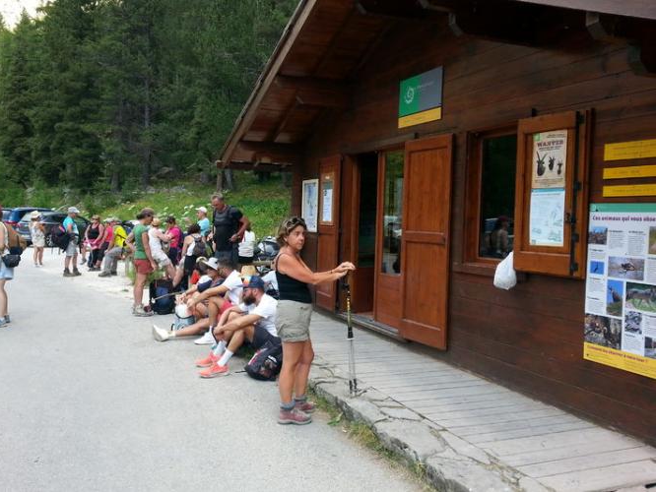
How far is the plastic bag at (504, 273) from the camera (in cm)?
518.0
